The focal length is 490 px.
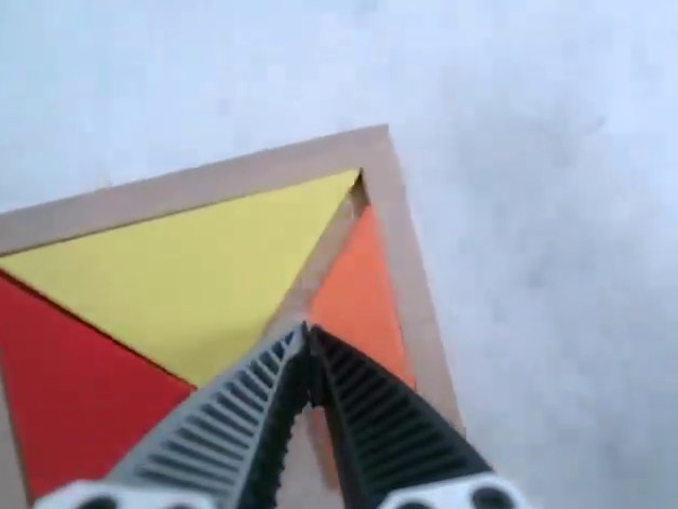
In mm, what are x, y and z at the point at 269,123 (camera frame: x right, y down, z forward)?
(-19, -36, 136)

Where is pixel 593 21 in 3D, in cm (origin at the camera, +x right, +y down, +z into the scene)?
(7.2, -6.6, 13.8)

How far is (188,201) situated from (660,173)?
13.0 cm

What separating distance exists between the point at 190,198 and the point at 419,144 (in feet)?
0.21

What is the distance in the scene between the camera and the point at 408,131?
0.14 m

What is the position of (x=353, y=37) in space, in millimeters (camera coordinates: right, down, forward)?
(4, -61, 137)

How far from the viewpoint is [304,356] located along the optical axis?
11.8 cm

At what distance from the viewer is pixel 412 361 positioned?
13.2 centimetres

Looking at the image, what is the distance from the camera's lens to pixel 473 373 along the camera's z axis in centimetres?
13.4

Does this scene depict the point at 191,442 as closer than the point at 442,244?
Yes

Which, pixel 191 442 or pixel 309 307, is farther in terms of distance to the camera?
pixel 309 307

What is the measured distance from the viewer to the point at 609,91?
0.14 m

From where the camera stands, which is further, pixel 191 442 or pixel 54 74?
pixel 54 74

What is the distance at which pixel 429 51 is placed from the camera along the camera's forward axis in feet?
0.45

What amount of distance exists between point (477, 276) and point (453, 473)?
66mm

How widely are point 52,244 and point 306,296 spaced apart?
68 millimetres

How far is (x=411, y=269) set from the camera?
0.13 metres

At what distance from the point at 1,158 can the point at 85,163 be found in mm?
24

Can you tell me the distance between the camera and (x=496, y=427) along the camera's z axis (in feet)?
0.44

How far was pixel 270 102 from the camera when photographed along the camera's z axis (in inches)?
5.36

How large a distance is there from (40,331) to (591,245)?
0.487ft
